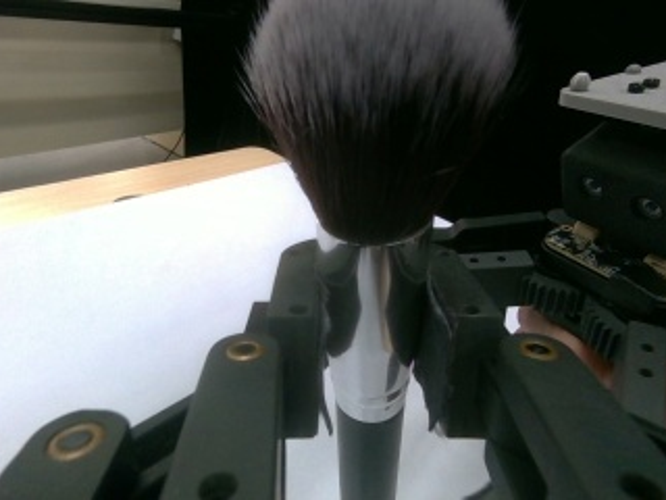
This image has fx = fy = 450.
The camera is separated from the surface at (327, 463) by 235 mm.
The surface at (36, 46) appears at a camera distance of 1249 mm.
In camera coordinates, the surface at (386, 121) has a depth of 66 mm.
